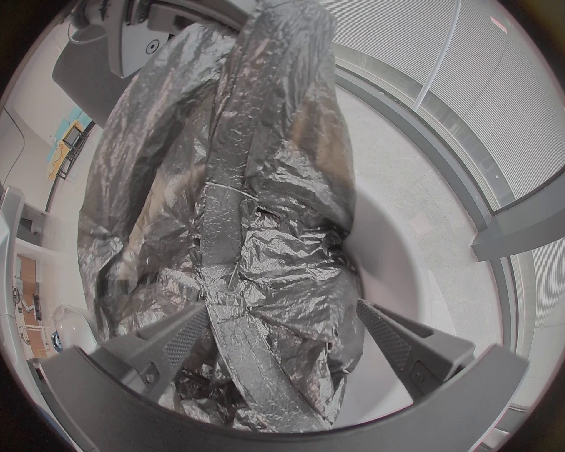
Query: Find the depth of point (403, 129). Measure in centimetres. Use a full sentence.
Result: The distance from the camera to point (403, 129) is 38.4 cm.
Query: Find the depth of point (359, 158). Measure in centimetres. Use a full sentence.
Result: The estimated depth of point (359, 158) from the camera is 37.4 cm.
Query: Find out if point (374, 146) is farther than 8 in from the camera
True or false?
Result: true
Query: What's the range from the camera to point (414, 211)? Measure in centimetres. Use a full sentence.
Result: The range from the camera to point (414, 211) is 31.9 cm.
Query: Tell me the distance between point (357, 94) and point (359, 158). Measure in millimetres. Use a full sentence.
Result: The real-world distance between point (357, 94) and point (359, 158) is approximately 356 mm.
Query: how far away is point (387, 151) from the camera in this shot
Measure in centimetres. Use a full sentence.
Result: From the lens, point (387, 151) is about 37.5 cm away.
